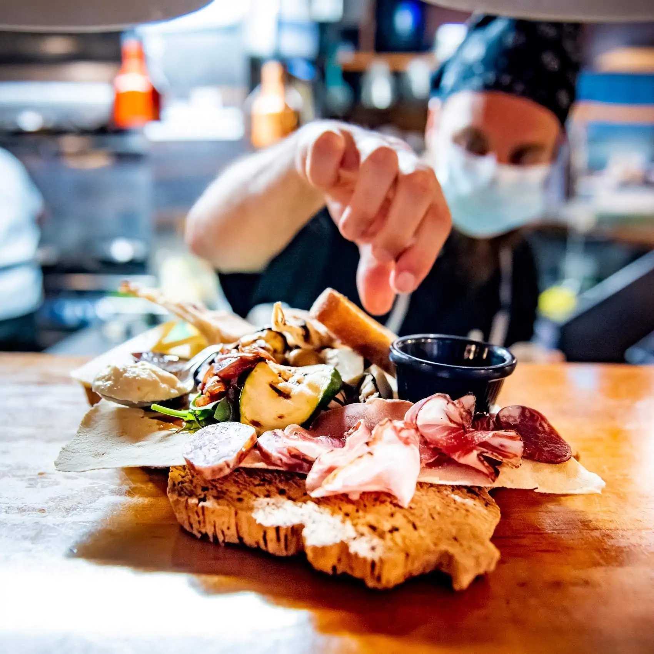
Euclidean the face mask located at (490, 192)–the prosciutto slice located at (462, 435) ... 20.4 inches.
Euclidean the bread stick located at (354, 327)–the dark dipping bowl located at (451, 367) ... 3.4 inches.
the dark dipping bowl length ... 2.7 inches.
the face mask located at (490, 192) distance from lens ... 35.5 inches.
